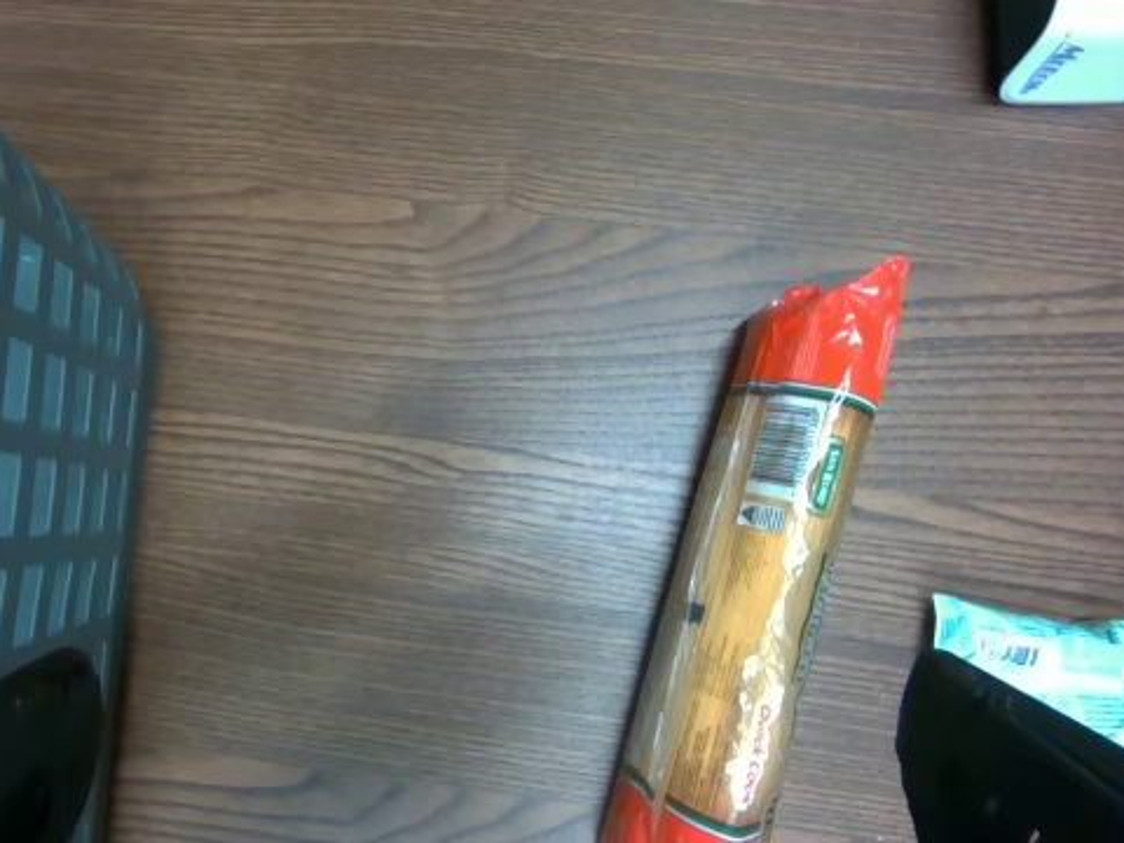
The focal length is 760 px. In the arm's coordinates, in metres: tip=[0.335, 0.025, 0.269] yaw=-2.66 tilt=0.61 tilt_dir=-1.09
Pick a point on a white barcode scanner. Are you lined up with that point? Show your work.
White barcode scanner: pixel (1090, 50)
Going straight down, the gripper lands at: (484, 581)
Error right in the image ≈ 0.281 m
Error up in the image ≈ 0.249 m
Image right, in the arm's axes = (cos(yaw), sin(yaw)) = (cos(-2.66), sin(-2.66)) = (-0.886, -0.463)
Image up, in the arm's axes = (-sin(yaw), cos(yaw)) = (0.463, -0.886)
Move = error right × image right + error up × image up = 0.281 × (-0.886, -0.463) + 0.249 × (0.463, -0.886) = (-0.134, -0.351) m
Goal = tip + move = (0.335, 0.025) + (-0.134, -0.351) = (0.201, -0.326) m
Length of the move = √((-0.134)² + (-0.351)²) = 0.376 m
Lined up (within 0.02 m)? 0.376 ≥ 0.02, so no
